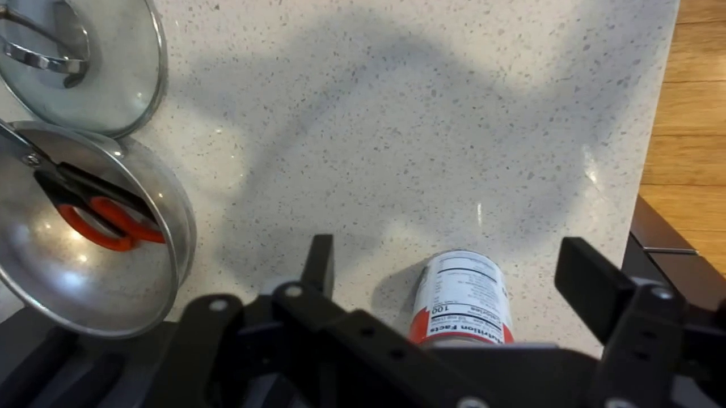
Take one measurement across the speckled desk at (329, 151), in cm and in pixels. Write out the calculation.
Actual size ~ 41.5 cm
Endpoints: (132, 135), (640, 177)
Apparent size = sqrt((640 - 132)**2 + (177 - 135)**2) = 510 px
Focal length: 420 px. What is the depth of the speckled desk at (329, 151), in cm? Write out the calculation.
Distance = focal length * actual size / apparent size = 420 * 41.5 / 510 = 34.2 cm
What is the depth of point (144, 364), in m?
0.40
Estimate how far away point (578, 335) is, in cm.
36.0
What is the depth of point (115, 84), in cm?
34.5
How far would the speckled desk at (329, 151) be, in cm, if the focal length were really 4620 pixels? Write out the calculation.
Distance = focal length * actual size / apparent size = 4620 * 41.5 / 510 = 375.9 cm
